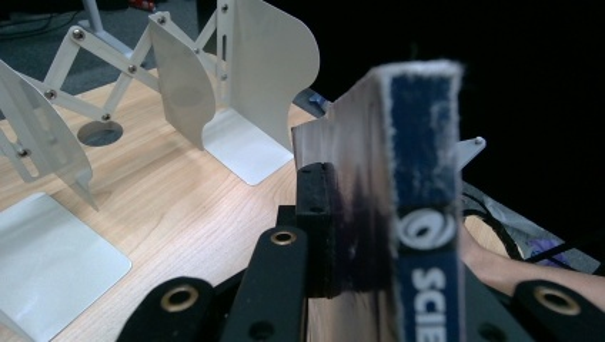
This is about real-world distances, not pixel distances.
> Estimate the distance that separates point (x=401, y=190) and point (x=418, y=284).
The estimated distance from point (x=418, y=284) to point (x=401, y=190) is 1.4 centimeters.
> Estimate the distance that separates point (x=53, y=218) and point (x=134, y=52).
The estimated distance from point (x=134, y=52) to point (x=53, y=218) is 18.5 centimeters.
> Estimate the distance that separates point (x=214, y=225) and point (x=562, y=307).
The estimated distance from point (x=562, y=307) to point (x=214, y=225) is 31.4 centimeters.
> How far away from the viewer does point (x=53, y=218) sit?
From the lens, point (x=53, y=218) is about 30.2 centimeters away.
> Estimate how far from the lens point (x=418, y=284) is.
The camera is separated from point (x=418, y=284) by 4.3 centimeters.
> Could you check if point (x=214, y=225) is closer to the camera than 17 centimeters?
no
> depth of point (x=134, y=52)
In this image, the depth of point (x=134, y=52) is roughly 31.7 centimeters.
